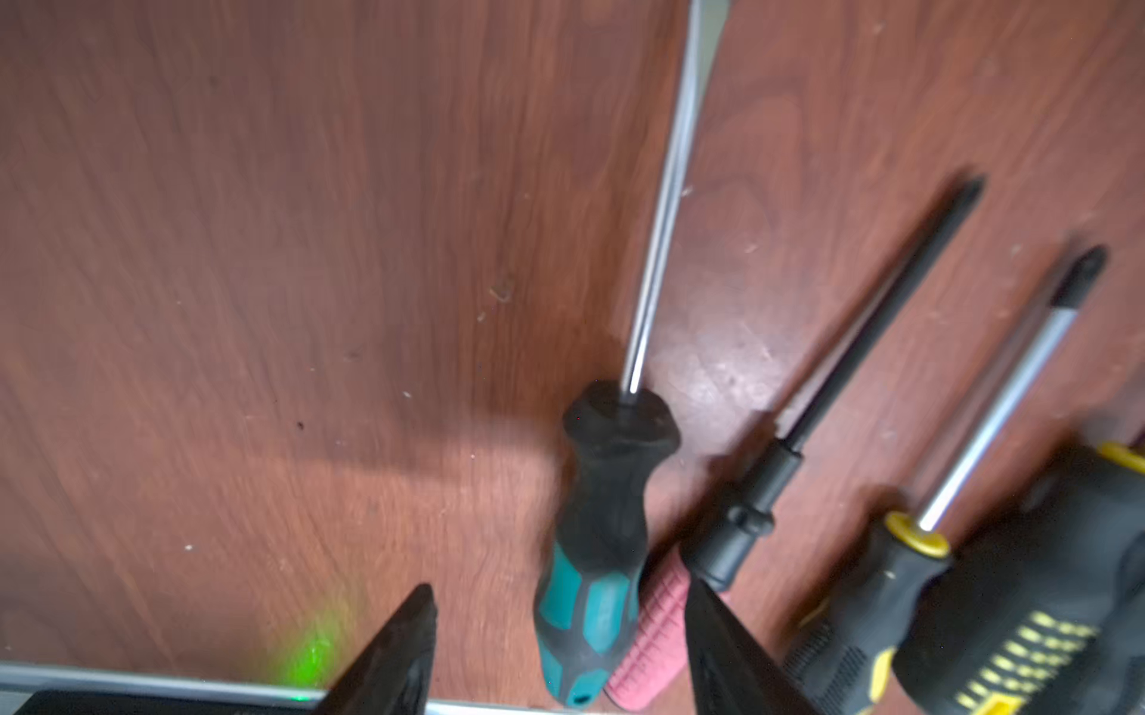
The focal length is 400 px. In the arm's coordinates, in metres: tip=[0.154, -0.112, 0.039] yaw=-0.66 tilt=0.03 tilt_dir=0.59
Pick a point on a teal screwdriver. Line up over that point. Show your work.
Teal screwdriver: pixel (588, 594)
Going straight down, the gripper lands at: (565, 566)
Error right in the picture ≈ 0.005 m
Error up in the picture ≈ -0.005 m
Picture right, in the arm's axes = (cos(yaw), sin(yaw)) = (cos(-0.66), sin(-0.66)) = (0.790, -0.613)
Picture up, in the arm's axes = (-sin(yaw), cos(yaw)) = (0.613, 0.790)
Move = error right × picture right + error up × picture up = 0.005 × (0.790, -0.613) + (-0.005) × (0.613, 0.790) = (0.001, -0.007) m
New position = tip + move = (0.154, -0.112) + (0.001, -0.007) = (0.155, -0.119) m
Distance to move = √(0.001² + (-0.007)²) = 0.007 m
Lined up before moving (within 0.02 m)? 0.007 < 0.02, so yes
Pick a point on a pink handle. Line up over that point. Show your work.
Pink handle: pixel (650, 644)
Going straight down, the gripper lands at: (565, 566)
Error right in the picture ≈ 0.026 m
Error up in the picture ≈ -0.040 m
Picture right, in the arm's axes = (cos(yaw), sin(yaw)) = (cos(-0.66), sin(-0.66)) = (0.790, -0.613)
Picture up, in the arm's axes = (-sin(yaw), cos(yaw)) = (0.613, 0.790)
Move = error right × picture right + error up × picture up = 0.026 × (0.790, -0.613) + (-0.040) × (0.613, 0.790) = (-0.004, -0.048) m
New position = tip + move = (0.154, -0.112) + (-0.004, -0.048) = (0.150, -0.160) m
Distance to move = √((-0.004)² + (-0.048)²) = 0.048 m
Lined up before moving (within 0.02 m)? 0.048 ≥ 0.02, so no
